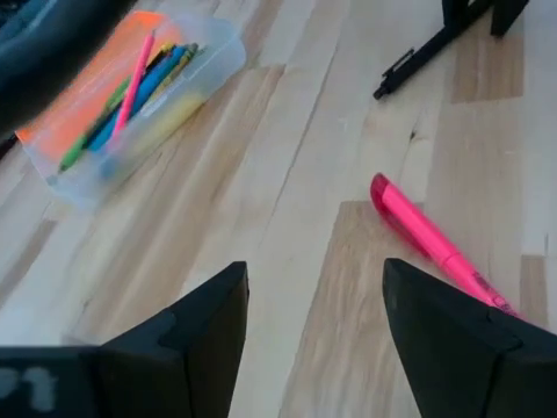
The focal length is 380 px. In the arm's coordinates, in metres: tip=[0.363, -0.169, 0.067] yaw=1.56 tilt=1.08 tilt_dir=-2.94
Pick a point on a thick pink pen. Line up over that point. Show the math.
Thick pink pen: pixel (399, 210)
Going straight down, the gripper lands at: (369, 360)
Gap right in the image ≈ 0.027 m
Gap up in the image ≈ 0.066 m
Image right, in the arm's axes = (cos(yaw), sin(yaw)) = (cos(1.56), sin(1.56)) = (0.011, 1.000)
Image up, in the arm's axes = (-sin(yaw), cos(yaw)) = (-1.000, 0.011)
Move = gap right · image right + gap up · image up = 0.027 · (0.011, 1.000) + 0.066 · (-1.000, 0.011) = (-0.066, 0.028) m
Target = tip + move = (0.363, -0.169) + (-0.066, 0.028) = (0.297, -0.141) m
Length of the move = √((-0.066)² + 0.028²) = 0.072 m
Lined up to begin with (within 0.02 m)? 0.072 ≥ 0.02, so no
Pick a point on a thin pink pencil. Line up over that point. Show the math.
Thin pink pencil: pixel (134, 81)
Going straight down, the gripper lands at: (369, 360)
Gap right in the image ≈ -0.182 m
Gap up in the image ≈ 0.272 m
Image right, in the arm's axes = (cos(yaw), sin(yaw)) = (cos(1.56), sin(1.56)) = (0.011, 1.000)
Image up, in the arm's axes = (-sin(yaw), cos(yaw)) = (-1.000, 0.011)
Move = gap right · image right + gap up · image up = -0.182 · (0.011, 1.000) + 0.272 · (-1.000, 0.011) = (-0.274, -0.179) m
Target = tip + move = (0.363, -0.169) + (-0.274, -0.179) = (0.089, -0.348) m
Length of the move = √((-0.274)² + (-0.179)²) = 0.327 m
Lined up to begin with (within 0.02 m)? 0.327 ≥ 0.02, so no
